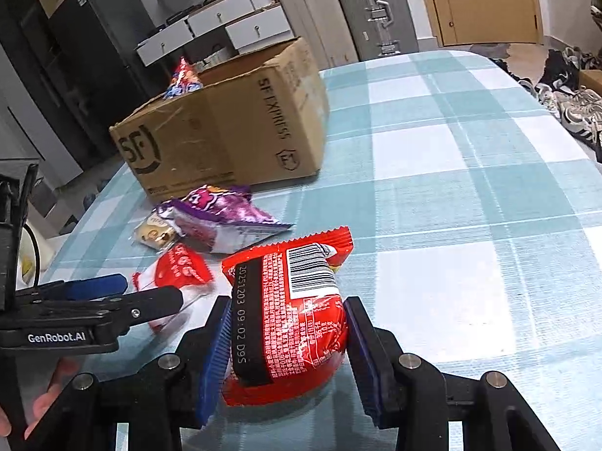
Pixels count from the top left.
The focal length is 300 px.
Q1. In the robot's view, is the red bag @ column 288, row 336 wider than 4 inches? Return a boolean.
A1. False

Q2. If someone dragged the box @ column 255, row 119 to the red bag @ column 288, row 336, would that drag bring the object closer to the camera or farther from it?
A2. Closer.

Q3. The red bag @ column 288, row 336 remains still. In the picture, must the box @ column 255, row 119 travel down or up to get to it?
A3. Down.

